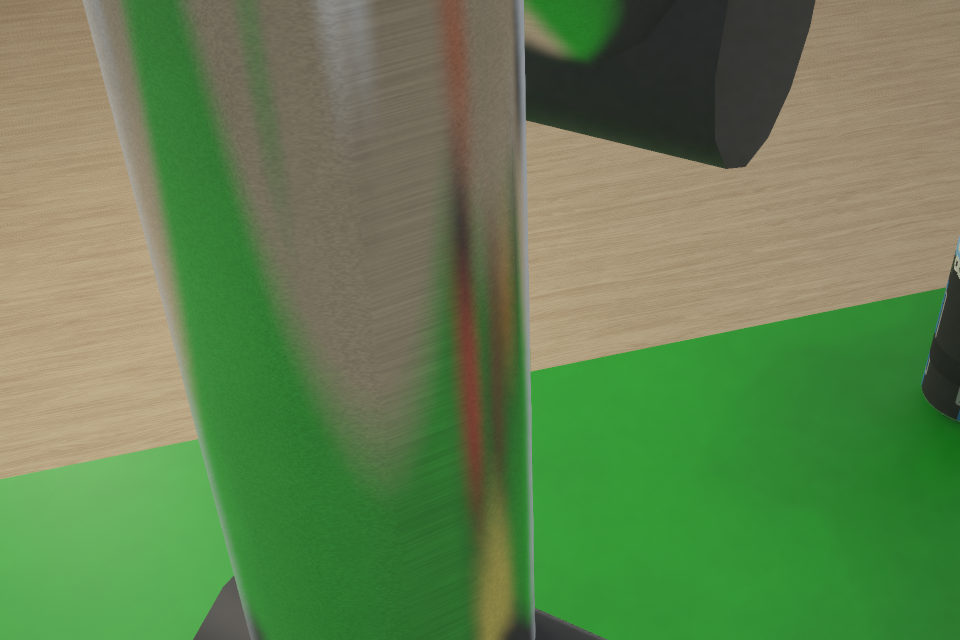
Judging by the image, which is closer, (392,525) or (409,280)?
(409,280)

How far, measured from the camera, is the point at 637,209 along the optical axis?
200.7 cm

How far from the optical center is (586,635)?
35.0 cm

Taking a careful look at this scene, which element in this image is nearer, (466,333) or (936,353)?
(466,333)

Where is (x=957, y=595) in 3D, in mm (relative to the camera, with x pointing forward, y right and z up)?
(532, 218, -126)

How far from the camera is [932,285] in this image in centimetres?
180.4

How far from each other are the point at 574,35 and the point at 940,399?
0.380 meters

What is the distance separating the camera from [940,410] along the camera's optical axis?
0.624 m

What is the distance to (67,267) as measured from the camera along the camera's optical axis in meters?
1.915

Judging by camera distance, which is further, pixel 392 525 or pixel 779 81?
pixel 779 81

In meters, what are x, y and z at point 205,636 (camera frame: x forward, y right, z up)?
(0.349, -0.082, -0.095)

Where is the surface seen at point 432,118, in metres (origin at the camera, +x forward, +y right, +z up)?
(0.199, -0.008, 0.034)

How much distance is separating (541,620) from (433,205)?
7.23 inches

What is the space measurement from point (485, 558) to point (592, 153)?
1939mm

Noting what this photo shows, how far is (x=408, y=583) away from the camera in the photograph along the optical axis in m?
0.265

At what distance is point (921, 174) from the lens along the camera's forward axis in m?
2.072

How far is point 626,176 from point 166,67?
1.945 m

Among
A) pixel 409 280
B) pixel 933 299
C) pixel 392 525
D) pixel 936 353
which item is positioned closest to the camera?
pixel 409 280

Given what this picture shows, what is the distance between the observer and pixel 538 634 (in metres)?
0.344

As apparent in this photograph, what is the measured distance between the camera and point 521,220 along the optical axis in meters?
0.242

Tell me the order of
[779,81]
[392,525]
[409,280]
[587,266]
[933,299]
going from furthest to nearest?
1. [587,266]
2. [933,299]
3. [779,81]
4. [392,525]
5. [409,280]

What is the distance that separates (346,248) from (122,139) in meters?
0.048

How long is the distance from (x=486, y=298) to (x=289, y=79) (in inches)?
2.60
